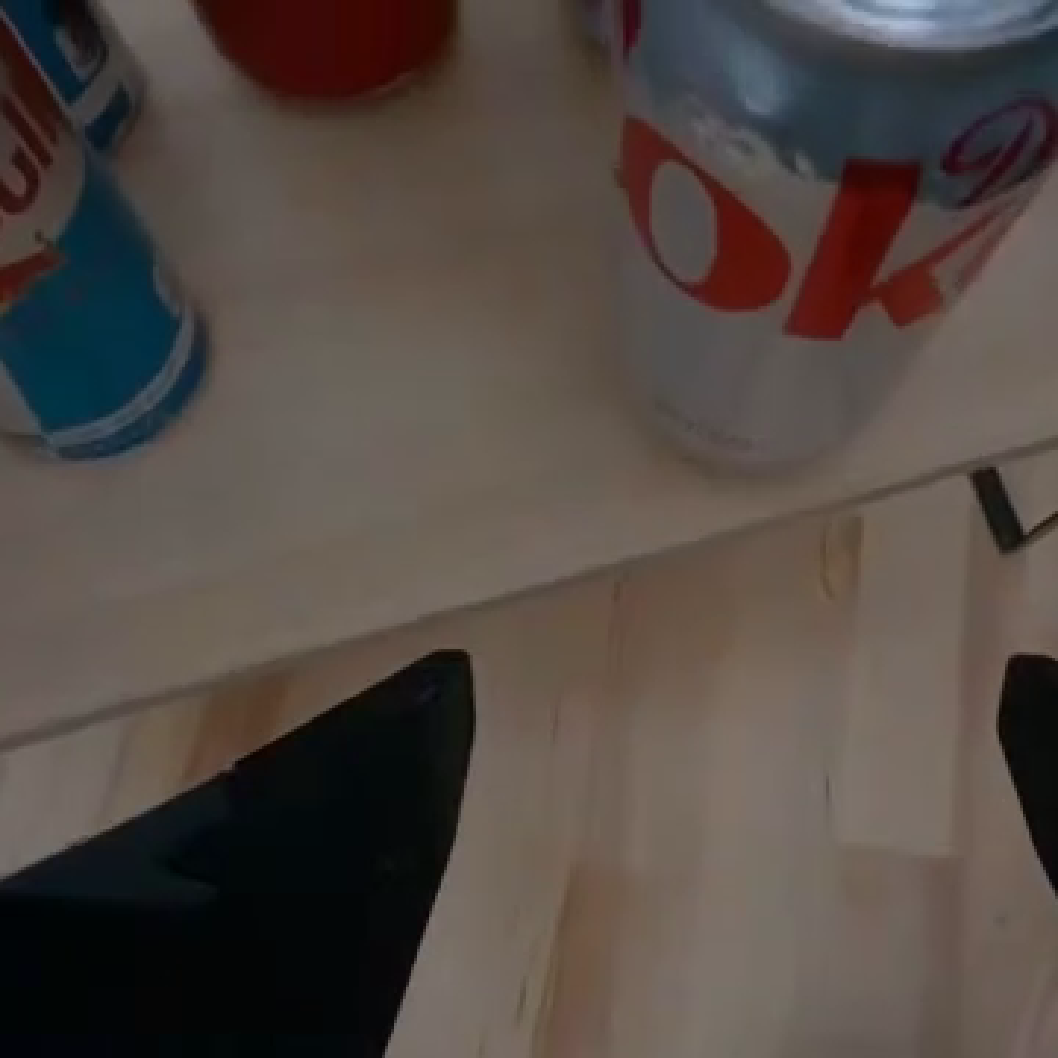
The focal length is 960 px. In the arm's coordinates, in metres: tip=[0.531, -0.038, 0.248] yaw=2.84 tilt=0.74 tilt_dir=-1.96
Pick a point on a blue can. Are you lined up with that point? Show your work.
Blue can: pixel (80, 63)
Where the gripper would land if lowered vertically: (638, 851)
Gap right in the picture ≈ -0.140 m
Gap up in the picture ≈ 0.160 m
Picture right, in the arm's axes = (cos(yaw), sin(yaw)) = (cos(2.84), sin(2.84)) = (-0.955, 0.297)
Picture up, in the arm's axes = (-sin(yaw), cos(yaw)) = (-0.297, -0.955)
Move = gap right × picture right + gap up × picture up = -0.140 × (-0.955, 0.297) + 0.160 × (-0.297, -0.955) = (0.086, -0.194) m
Target = tip + move = (0.531, -0.038) + (0.086, -0.194) = (0.617, -0.232) m
Distance to move = √(0.086² + (-0.194)²) = 0.212 m
Lined up (within 0.02 m)? 0.212 ≥ 0.02, so no
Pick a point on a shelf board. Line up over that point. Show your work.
Shelf board: pixel (407, 468)
Where the gripper would land if lowered vertically: (638, 851)
Gap right in the picture ≈ -0.061 m
Gap up in the picture ≈ 0.073 m
Picture right, in the arm's axes = (cos(yaw), sin(yaw)) = (cos(2.84), sin(2.84)) = (-0.955, 0.297)
Picture up, in the arm's axes = (-sin(yaw), cos(yaw)) = (-0.297, -0.955)
Move = gap right × picture right + gap up × picture up = -0.061 × (-0.955, 0.297) + 0.073 × (-0.297, -0.955) = (0.037, -0.088) m
Target = tip + move = (0.531, -0.038) + (0.037, -0.088) = (0.568, -0.126) m
Distance to move = √(0.037² + (-0.088)²) = 0.095 m
Lined up to begin with (within 0.02 m)? 0.095 ≥ 0.02, so no
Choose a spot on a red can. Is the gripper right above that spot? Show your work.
Red can: pixel (330, 48)
Where the gripper would land if lowered vertically: (638, 851)
Gap right in the picture ≈ -0.082 m
Gap up in the picture ≈ 0.161 m
Picture right, in the arm's axes = (cos(yaw), sin(yaw)) = (cos(2.84), sin(2.84)) = (-0.955, 0.297)
Picture up, in the arm's axes = (-sin(yaw), cos(yaw)) = (-0.297, -0.955)
Move = gap right × picture right + gap up × picture up = -0.082 × (-0.955, 0.297) + 0.161 × (-0.297, -0.955) = (0.030, -0.178) m
Target = tip + move = (0.531, -0.038) + (0.030, -0.178) = (0.561, -0.216) m
Distance to move = √(0.030² + (-0.178)²) = 0.181 m
Lined up (within 0.02 m)? 0.181 ≥ 0.02, so no
